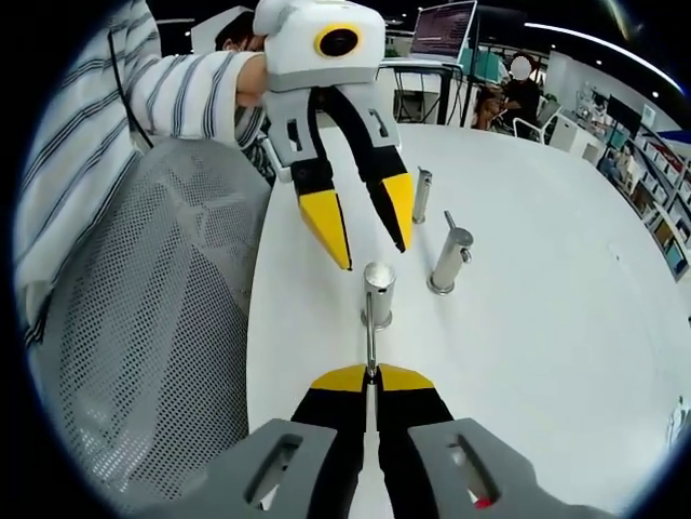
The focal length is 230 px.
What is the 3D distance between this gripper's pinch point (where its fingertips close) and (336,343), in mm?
55

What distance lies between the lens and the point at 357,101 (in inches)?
5.09

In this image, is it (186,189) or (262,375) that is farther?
(186,189)

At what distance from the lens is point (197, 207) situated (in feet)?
0.686

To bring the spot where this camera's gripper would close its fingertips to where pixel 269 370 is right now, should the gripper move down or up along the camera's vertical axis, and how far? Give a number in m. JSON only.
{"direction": "down", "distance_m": 0.023}

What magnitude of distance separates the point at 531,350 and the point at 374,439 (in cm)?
15.9

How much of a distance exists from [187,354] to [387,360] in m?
0.183

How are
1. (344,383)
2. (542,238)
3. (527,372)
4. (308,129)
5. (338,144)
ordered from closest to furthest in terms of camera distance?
(344,383)
(308,129)
(527,372)
(542,238)
(338,144)

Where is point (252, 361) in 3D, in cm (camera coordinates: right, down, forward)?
(-8.9, 8.1, 16.4)

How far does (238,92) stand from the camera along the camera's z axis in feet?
0.447

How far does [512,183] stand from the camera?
1.074 ft

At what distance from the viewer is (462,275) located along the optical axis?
21.3 centimetres

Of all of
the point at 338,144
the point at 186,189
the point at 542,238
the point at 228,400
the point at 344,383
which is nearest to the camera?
the point at 344,383

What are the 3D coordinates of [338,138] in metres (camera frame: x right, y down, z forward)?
(-0.043, -0.262, 0.425)

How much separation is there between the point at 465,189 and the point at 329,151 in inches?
9.74

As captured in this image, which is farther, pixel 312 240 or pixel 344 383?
pixel 312 240

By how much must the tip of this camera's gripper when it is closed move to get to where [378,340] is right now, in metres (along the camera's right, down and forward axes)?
(0.011, -0.001, 0.051)

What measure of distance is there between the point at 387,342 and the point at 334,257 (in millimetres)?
88

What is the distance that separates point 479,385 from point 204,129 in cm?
33.1

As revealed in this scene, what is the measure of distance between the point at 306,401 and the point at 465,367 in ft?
0.455

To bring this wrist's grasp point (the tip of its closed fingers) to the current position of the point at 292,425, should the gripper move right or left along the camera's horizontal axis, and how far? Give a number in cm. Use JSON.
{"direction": "left", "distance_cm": 2.5}

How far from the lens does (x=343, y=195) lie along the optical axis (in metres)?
0.296

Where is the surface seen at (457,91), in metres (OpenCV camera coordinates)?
(0.835, -1.477, 1.405)

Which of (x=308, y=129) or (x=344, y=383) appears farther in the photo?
(x=308, y=129)

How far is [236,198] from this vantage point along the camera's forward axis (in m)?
0.265

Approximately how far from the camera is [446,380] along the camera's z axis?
0.153 m

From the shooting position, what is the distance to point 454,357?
16.4 cm
